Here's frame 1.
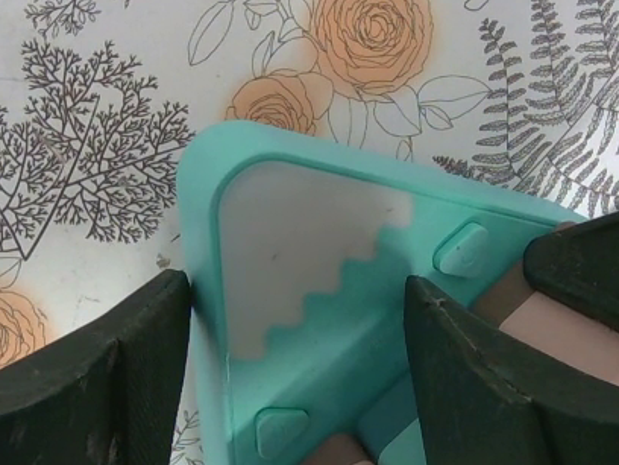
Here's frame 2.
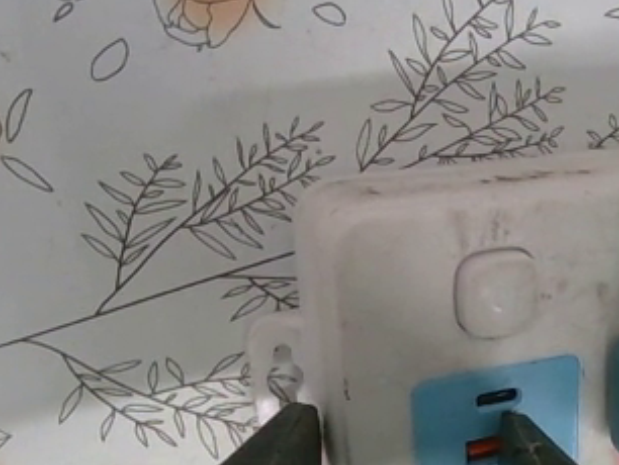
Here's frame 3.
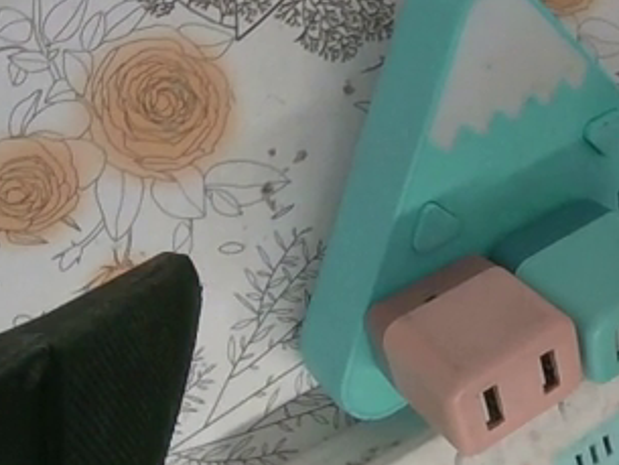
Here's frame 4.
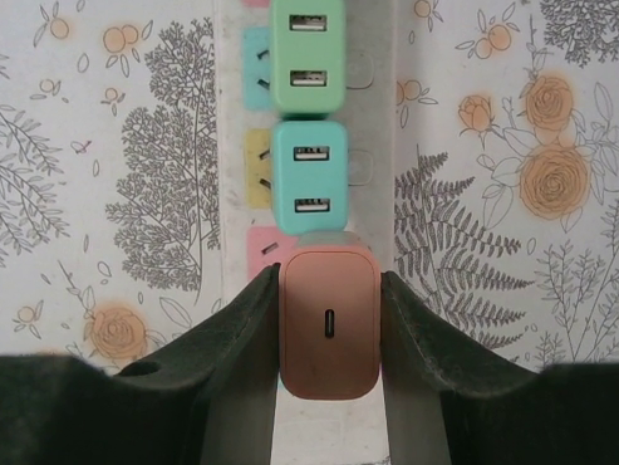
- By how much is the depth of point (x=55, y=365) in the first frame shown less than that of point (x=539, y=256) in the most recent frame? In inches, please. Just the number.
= 6.9
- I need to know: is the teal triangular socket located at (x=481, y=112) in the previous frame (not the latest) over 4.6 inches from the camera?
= Yes
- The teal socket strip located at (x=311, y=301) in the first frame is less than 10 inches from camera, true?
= Yes
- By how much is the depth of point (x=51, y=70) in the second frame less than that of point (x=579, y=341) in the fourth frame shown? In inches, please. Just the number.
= 5.0
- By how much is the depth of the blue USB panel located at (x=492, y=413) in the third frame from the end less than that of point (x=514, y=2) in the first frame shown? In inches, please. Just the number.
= 2.0
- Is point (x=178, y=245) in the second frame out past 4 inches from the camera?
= Yes
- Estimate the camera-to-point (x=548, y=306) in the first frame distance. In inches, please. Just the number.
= 5.9
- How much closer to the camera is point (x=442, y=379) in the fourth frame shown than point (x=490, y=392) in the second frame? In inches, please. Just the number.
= 2.8
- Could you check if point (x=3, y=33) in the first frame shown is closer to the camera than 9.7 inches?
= Yes
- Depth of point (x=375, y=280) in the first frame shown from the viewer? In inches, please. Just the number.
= 5.8
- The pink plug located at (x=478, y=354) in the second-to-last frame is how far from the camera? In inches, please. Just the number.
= 7.7
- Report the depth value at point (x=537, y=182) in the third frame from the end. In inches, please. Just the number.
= 5.3
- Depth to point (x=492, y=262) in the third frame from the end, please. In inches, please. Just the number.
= 5.1
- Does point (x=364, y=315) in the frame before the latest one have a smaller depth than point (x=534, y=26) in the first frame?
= No
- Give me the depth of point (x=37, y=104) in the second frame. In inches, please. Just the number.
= 5.7
